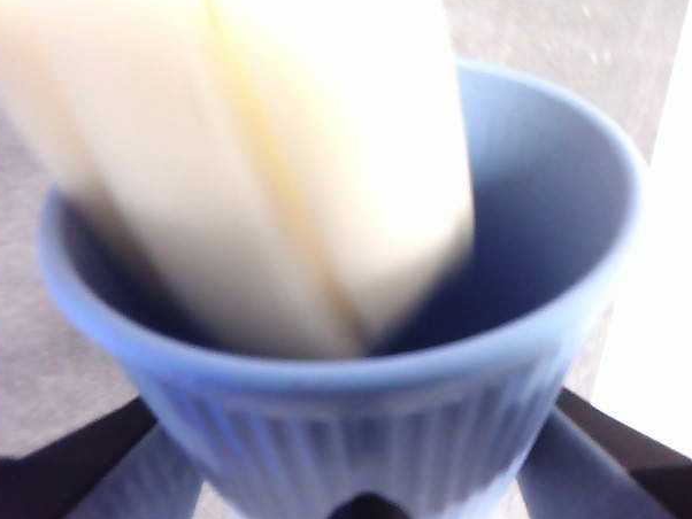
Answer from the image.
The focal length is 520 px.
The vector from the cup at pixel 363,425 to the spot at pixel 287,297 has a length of 31 millimetres.
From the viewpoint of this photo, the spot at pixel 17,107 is 94 millimetres away.
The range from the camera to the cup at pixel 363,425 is 60 millimetres.
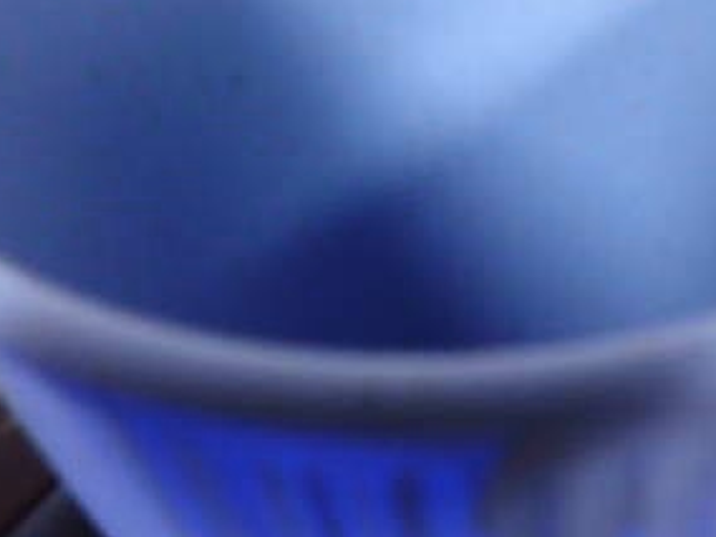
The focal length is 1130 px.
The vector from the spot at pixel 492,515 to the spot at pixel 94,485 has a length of 25 millimetres.
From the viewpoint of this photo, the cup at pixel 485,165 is 130 millimetres away.
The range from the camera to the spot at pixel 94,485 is 73 millimetres.
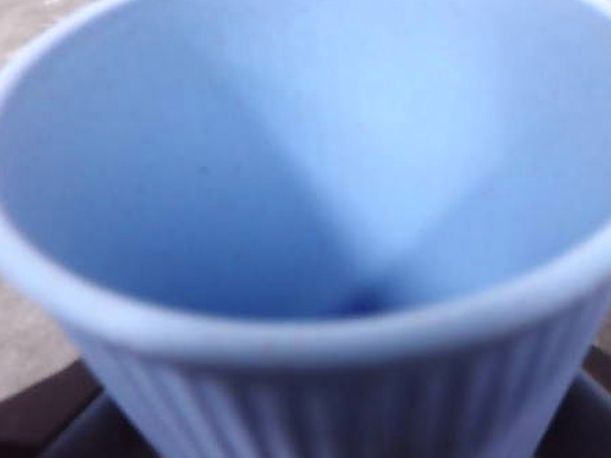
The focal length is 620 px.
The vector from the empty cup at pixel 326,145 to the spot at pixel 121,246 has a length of 43 millimetres.
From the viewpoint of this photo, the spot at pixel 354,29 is 108 millimetres away.
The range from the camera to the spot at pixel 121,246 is 104 millimetres.
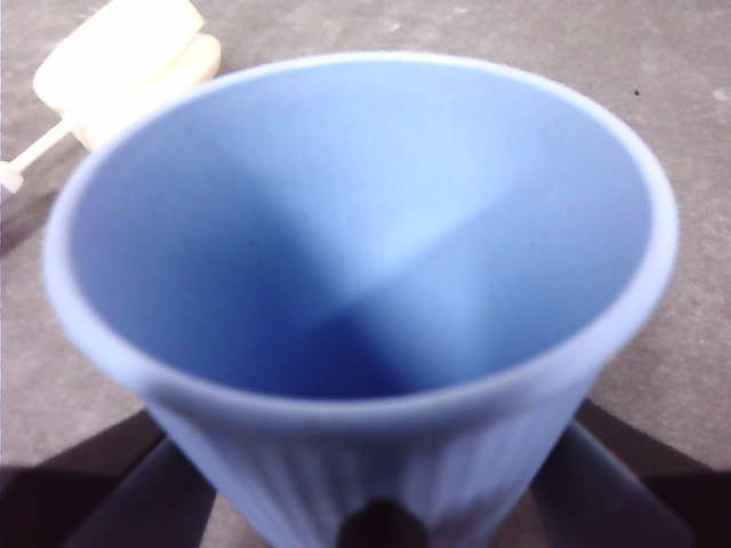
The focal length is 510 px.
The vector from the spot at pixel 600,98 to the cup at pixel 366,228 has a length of 174 millimetres.
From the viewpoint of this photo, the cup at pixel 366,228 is 113 millimetres away.
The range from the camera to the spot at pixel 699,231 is 187 millimetres.
